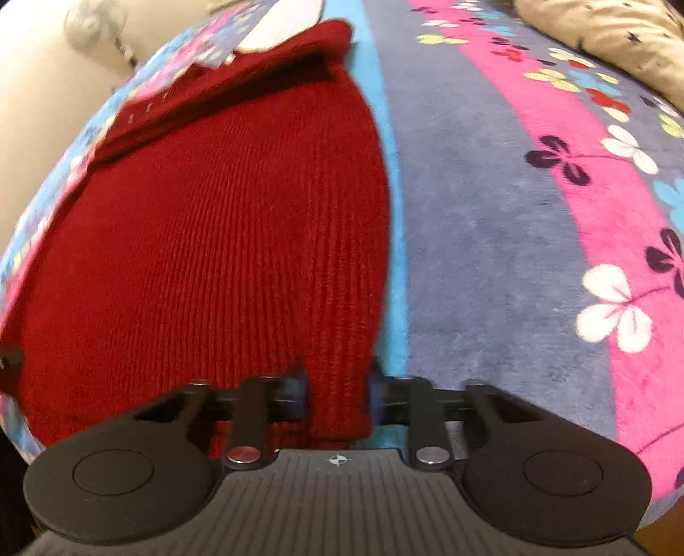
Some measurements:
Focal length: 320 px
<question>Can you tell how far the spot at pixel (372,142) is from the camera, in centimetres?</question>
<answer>22.7</answer>
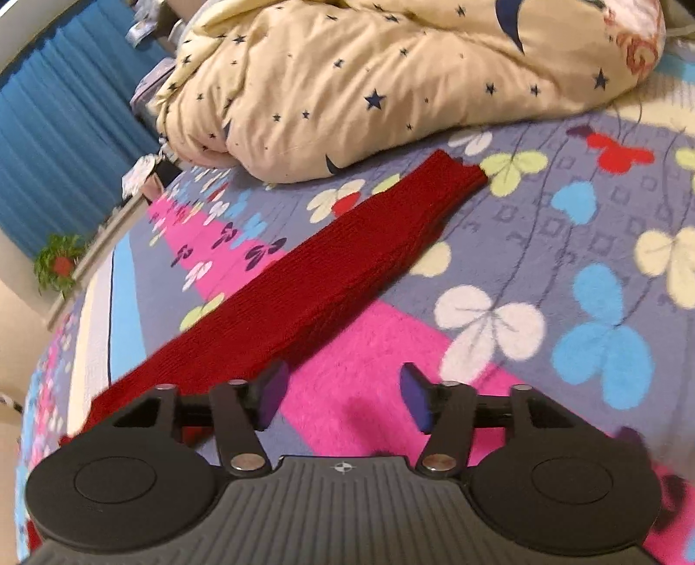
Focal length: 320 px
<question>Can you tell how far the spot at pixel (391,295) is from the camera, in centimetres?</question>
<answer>23.8</answer>
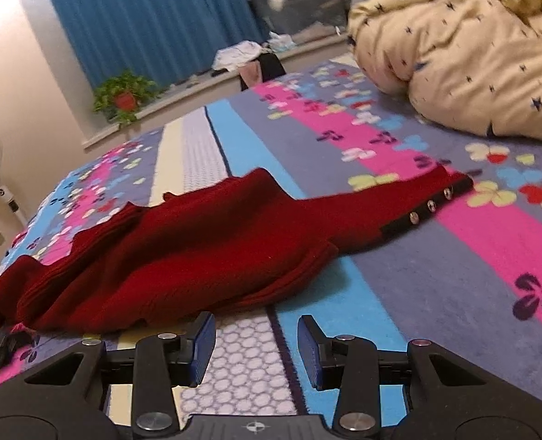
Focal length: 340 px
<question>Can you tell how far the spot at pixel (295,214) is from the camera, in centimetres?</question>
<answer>40.4</answer>
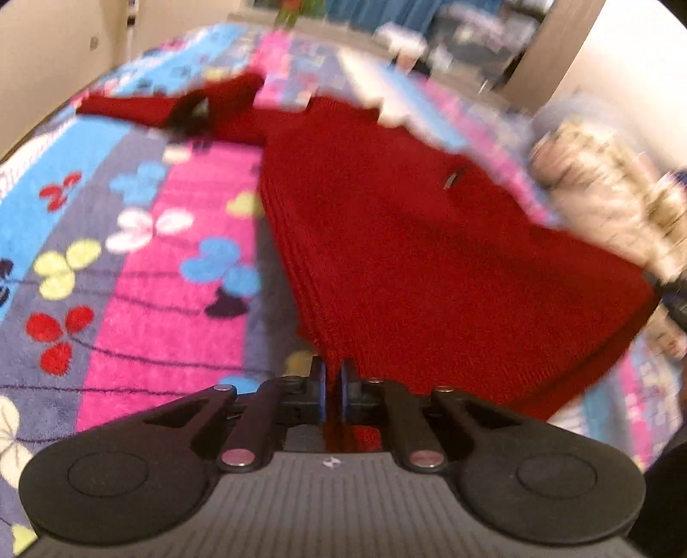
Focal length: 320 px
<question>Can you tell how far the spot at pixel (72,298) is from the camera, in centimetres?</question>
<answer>17.6</answer>
